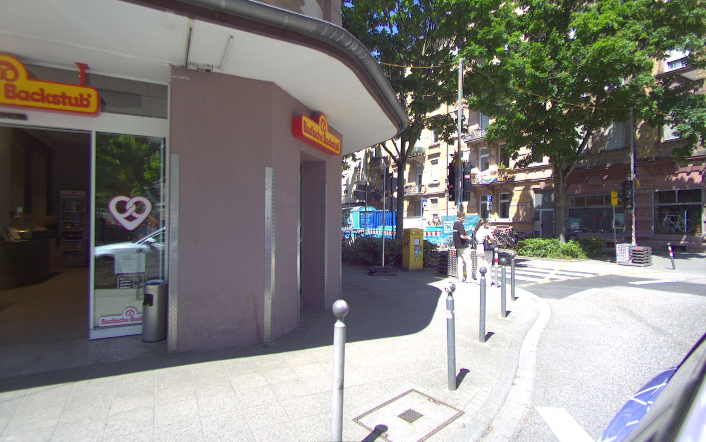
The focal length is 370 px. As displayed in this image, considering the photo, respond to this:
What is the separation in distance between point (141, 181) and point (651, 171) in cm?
2337

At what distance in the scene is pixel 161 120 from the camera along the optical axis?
3.73 meters

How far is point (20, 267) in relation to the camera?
6251 millimetres

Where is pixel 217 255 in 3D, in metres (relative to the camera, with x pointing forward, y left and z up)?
(3.97, 1.43, -0.41)

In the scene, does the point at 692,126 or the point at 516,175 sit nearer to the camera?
the point at 692,126

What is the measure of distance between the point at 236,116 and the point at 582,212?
23.7 metres

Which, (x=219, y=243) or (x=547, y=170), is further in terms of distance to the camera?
(x=547, y=170)

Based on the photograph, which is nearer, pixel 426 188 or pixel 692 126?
pixel 692 126

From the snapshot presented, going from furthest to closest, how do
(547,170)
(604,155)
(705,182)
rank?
1. (547,170)
2. (604,155)
3. (705,182)

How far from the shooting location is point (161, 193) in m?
3.73

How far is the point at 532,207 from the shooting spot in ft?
82.0

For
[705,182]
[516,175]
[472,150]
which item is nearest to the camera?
[705,182]

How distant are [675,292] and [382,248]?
697 centimetres

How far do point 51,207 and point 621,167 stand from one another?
25.4m

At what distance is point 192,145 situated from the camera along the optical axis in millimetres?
3878

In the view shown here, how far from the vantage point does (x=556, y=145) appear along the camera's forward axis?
16334 mm

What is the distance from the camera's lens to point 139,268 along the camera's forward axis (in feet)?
12.0

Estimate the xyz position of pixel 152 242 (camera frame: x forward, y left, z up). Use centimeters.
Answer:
(369, 198, -25)

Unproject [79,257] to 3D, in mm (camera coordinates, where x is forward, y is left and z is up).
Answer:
(3962, 2912, -426)

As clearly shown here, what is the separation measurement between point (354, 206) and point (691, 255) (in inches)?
1037

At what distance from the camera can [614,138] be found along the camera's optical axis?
20562 mm

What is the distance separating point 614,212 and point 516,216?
21.0 feet

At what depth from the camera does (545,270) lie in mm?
11279
